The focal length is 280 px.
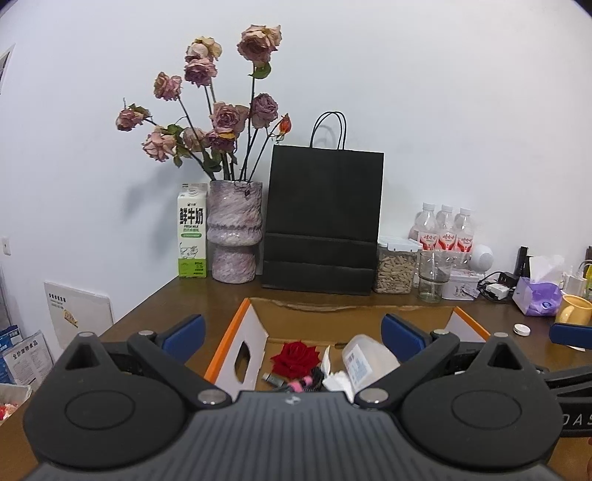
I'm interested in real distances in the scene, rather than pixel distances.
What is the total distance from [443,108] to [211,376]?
0.817 m

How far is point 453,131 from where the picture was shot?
2.095 ft

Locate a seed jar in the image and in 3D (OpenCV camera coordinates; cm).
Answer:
(393, 266), at (23.5, 4.6, 61.9)

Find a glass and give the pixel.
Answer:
(432, 276)

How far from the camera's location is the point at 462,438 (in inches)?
1.52

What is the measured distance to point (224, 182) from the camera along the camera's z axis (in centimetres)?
58.6

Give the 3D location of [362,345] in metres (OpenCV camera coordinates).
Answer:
(0.079, 0.113, 0.301)

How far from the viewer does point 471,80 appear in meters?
0.594

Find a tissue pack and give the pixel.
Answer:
(536,294)

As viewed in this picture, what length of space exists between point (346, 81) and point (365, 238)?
0.423 m

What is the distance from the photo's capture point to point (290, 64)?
0.631 metres

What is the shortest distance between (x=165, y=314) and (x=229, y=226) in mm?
244

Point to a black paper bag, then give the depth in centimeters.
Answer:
(321, 222), 60.8 centimeters

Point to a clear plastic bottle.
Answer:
[364,361]

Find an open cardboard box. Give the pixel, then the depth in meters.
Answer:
(255, 333), 0.361 meters

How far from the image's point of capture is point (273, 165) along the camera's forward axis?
0.597 m

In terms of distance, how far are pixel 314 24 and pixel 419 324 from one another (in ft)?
2.601

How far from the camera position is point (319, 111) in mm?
656

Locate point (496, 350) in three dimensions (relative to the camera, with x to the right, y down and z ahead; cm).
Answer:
(7.3, 3.7, 7.5)

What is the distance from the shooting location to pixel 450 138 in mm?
644

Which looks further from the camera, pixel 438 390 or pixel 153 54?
pixel 153 54

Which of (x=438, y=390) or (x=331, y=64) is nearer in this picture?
(x=438, y=390)

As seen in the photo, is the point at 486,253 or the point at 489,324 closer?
the point at 489,324
